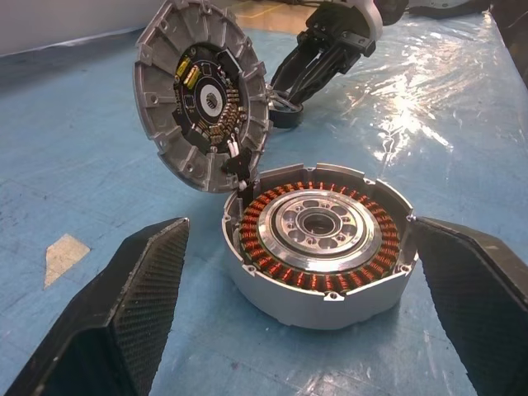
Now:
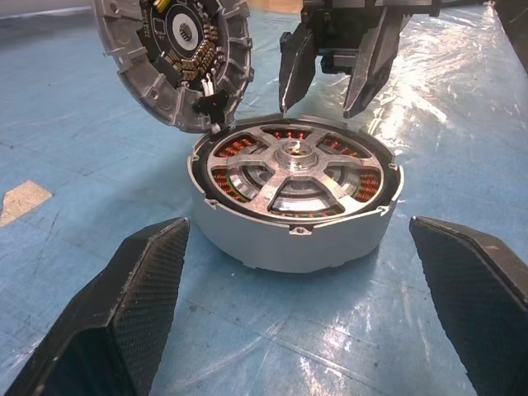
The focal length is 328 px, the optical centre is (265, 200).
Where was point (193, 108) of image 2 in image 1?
[222, 170]
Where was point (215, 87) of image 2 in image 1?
[240, 146]
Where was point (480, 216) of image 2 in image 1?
hidden
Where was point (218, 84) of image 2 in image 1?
[242, 143]
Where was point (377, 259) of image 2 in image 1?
[399, 308]
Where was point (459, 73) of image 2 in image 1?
[463, 95]
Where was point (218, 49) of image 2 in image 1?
[240, 109]
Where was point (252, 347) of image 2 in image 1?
out of view
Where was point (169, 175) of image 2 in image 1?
[196, 224]
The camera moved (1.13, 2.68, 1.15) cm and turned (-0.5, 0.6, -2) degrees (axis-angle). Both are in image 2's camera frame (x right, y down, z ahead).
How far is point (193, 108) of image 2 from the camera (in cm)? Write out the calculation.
Same point in image 1: (222, 170)
Lens distortion: small
With the camera's turn undone = (222, 170) rotated by (0.5, -0.6, 2) degrees = (220, 166)
Shift in y = 166 − 108 = 58 px
Pixels from centre = 166 − 200 = -34 px
Depth = (focal length × move down − pixels from centre × move ahead) ÷ shift = (328 × 2.68 − (-34) × 1.15) ÷ 58 = (879.04 − (-39.1)) ÷ 58 = 918.14 ÷ 58 = 15.8 cm
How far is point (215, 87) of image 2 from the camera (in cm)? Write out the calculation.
Same point in image 1: (240, 146)
Lens distortion: small
With the camera's turn undone = (240, 146) rotated by (0.5, -0.6, 2) degrees = (238, 142)
Shift in y = 142 − 87 = 55 px
Pixels from centre = 142 − 200 = -58 px
Depth = (focal length × move down − pixels from centre × move ahead) ÷ shift = (328 × 2.68 − (-58) × 1.15) ÷ 55 = (879.04 − (-66.7)) ÷ 55 = 945.74 ÷ 55 = 17.2 cm
